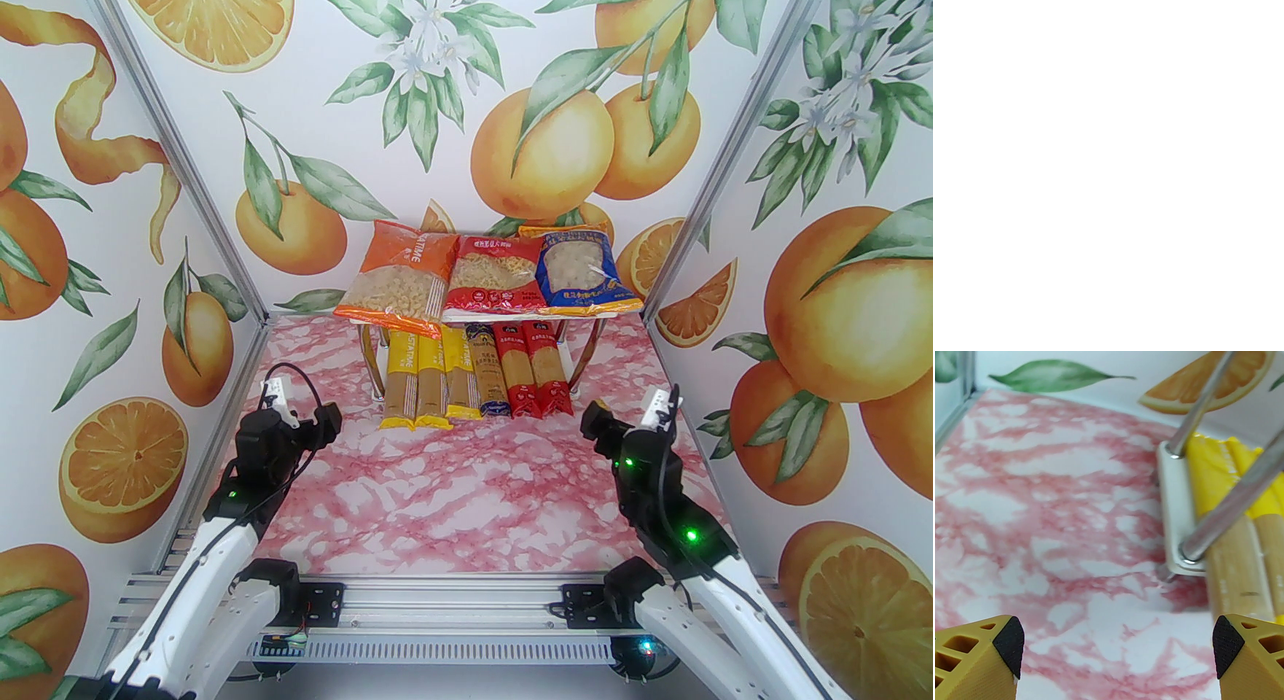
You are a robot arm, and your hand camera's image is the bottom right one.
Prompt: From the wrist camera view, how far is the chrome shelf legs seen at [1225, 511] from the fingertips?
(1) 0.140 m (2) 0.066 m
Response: 1

